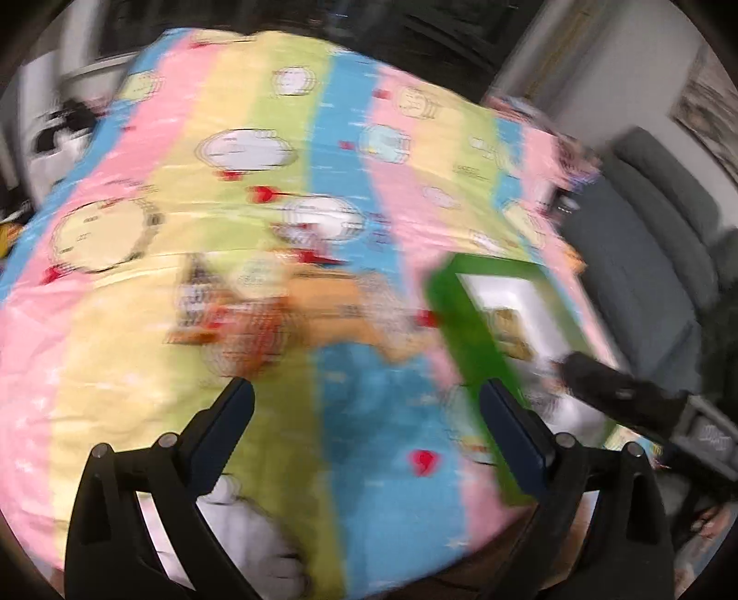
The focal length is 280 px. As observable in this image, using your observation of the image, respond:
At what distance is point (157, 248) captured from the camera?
235 mm

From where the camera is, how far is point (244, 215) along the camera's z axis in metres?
0.308

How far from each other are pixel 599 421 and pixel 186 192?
0.634 metres

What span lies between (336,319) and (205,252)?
0.534 ft

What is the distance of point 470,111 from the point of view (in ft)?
1.929

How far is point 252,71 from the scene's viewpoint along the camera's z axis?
0.379 meters

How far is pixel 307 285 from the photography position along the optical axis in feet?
0.722

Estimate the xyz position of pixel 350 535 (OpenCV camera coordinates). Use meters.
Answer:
(-0.014, 0.169, 0.153)

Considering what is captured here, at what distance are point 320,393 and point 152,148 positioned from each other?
1.528 feet

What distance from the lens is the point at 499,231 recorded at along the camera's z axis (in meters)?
0.567

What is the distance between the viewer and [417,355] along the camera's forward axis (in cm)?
28.2

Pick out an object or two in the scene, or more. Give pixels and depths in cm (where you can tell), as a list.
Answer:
- grey sofa (646,240)
- green box (470,333): 26.1 cm
- packets (258,318): 18.9 cm

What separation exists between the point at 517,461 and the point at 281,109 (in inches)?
23.90

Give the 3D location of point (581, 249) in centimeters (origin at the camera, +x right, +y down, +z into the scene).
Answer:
(64.2, -15.8, 67.3)

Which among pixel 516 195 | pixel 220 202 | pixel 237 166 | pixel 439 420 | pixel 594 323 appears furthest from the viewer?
pixel 516 195

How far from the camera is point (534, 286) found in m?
0.383

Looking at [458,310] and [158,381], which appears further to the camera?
[458,310]
